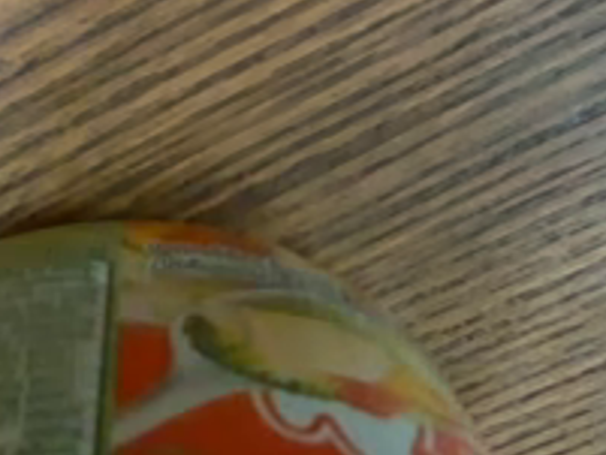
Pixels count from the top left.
What distance is the spot at pixel (318, 239) from the camera at?
Answer:
9.1 cm
What's the range from the camera to the spot at pixel (143, 332)?
Answer:
7.1 cm
The spot at pixel (25, 140) and the spot at pixel (34, 411): which is further from the camera?
Answer:
The spot at pixel (25, 140)
What's the straight distance from the spot at pixel (25, 140) over to the spot at pixel (182, 381)?
Answer:
3.0 cm
How much distance separates the camera from the spot at pixel (182, 381)?
Answer:
6.7 cm
Depth to the spot at pixel (19, 97), please.
Answer:
8.3 cm
How far does the spot at pixel (67, 363) lie from the point of view of this shot?
Answer:
6.7 cm
